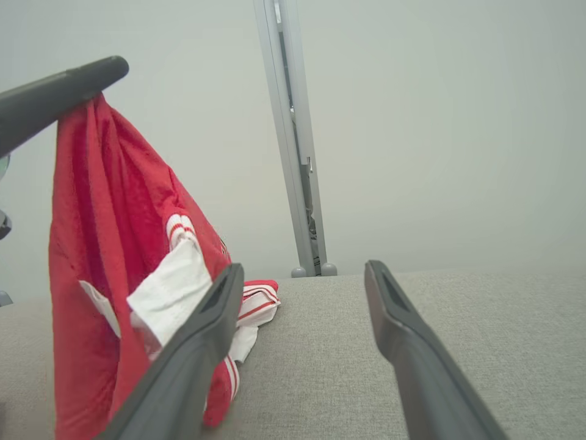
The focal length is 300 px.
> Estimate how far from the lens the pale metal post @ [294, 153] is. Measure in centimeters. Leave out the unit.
66.6
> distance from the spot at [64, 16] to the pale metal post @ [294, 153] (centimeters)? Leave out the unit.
53.9
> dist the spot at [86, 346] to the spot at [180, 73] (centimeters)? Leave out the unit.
61.8
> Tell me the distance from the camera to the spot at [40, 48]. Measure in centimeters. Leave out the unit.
65.5
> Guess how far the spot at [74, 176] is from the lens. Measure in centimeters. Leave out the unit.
16.1
